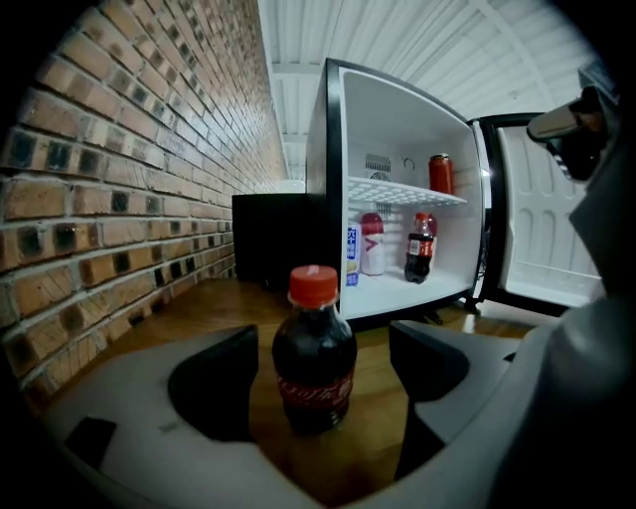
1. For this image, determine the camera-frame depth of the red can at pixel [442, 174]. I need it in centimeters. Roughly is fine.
28 centimeters.
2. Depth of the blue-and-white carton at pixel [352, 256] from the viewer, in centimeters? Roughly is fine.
Maybe 29 centimeters.
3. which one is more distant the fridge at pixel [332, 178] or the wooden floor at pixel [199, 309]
The wooden floor lies farther out.
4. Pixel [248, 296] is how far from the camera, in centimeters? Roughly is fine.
Pixel [248, 296] sits about 37 centimeters away.
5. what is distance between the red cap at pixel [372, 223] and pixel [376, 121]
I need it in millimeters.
I get 251 millimeters.
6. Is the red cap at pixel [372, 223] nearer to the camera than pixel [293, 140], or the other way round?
the red cap at pixel [372, 223]
